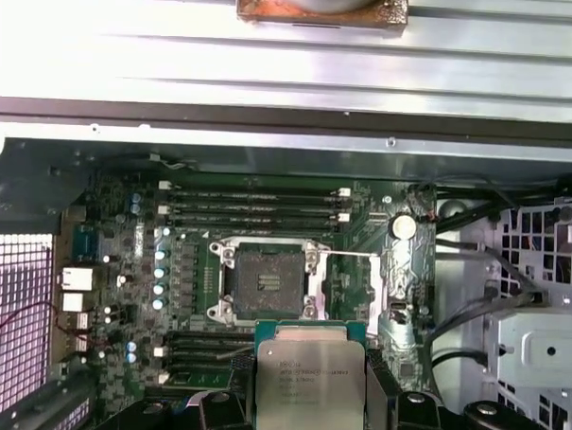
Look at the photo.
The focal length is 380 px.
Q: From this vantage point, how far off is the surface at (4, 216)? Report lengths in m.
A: Approximately 0.219 m.
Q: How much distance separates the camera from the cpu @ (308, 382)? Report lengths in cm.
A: Somewhere near 14.6 cm.
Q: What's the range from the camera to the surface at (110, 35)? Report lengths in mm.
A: Estimated at 348 mm.
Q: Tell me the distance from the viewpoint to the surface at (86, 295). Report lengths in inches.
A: That's 11.6 in.
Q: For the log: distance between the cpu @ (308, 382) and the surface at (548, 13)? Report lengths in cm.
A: About 41.5 cm.
